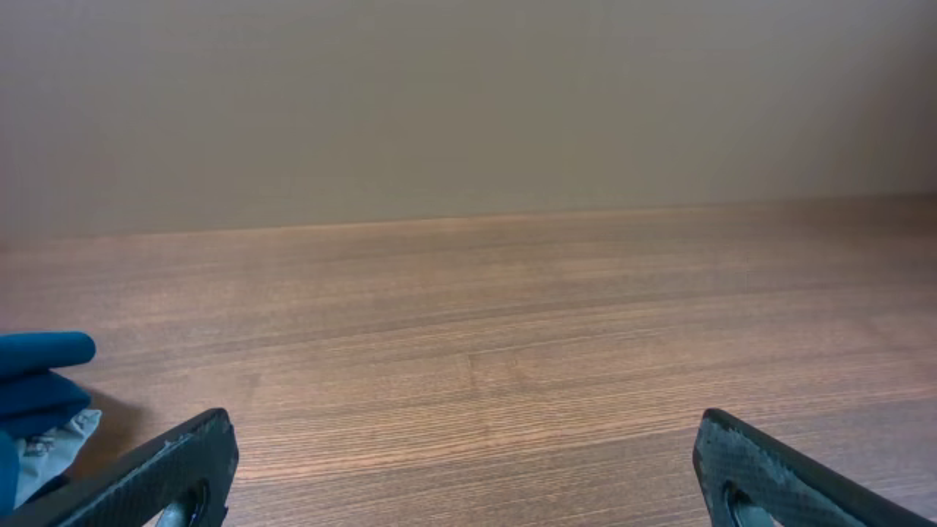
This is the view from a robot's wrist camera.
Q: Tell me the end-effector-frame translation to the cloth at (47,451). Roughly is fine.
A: 0.24 metres left, 0.14 metres down, 0.12 metres forward
